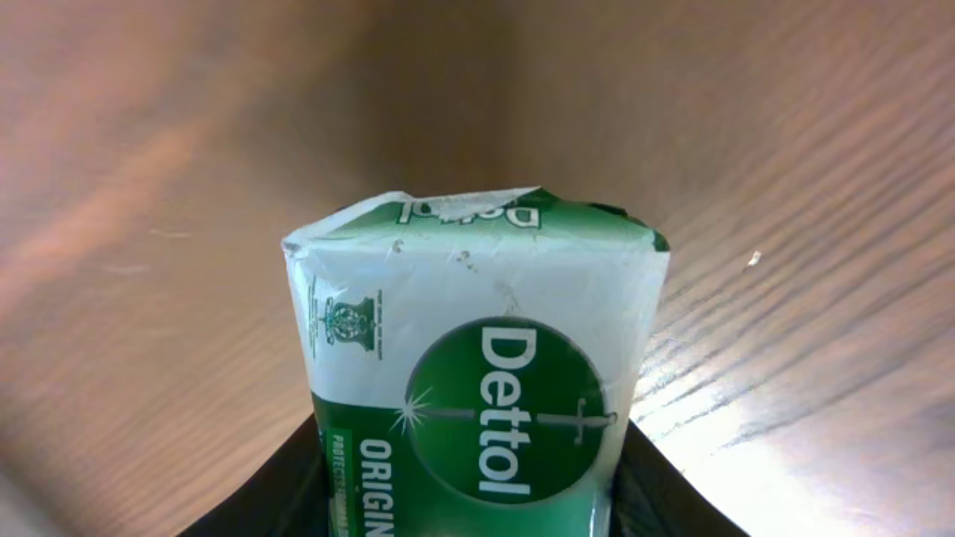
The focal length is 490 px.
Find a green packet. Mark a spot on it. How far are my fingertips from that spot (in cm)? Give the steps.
Where the fingertips would meet: at (472, 444), depth ≈ 9.5 cm
Green packet: at (475, 297), depth ≈ 6.5 cm
Forward = object depth - fingertip depth = 6.5 - 9.5 = -3.0 cm
Right of the fingertips ≈ 0.0 cm
Down from the fingertips ≈ -3.1 cm
Total distance = √(forward² + right² + down²) = √((-3.0)² + 0.0² + (-3.1)²) = 4.3 cm
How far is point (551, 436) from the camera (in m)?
0.07
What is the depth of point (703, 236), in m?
0.13
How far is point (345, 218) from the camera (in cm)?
7.3
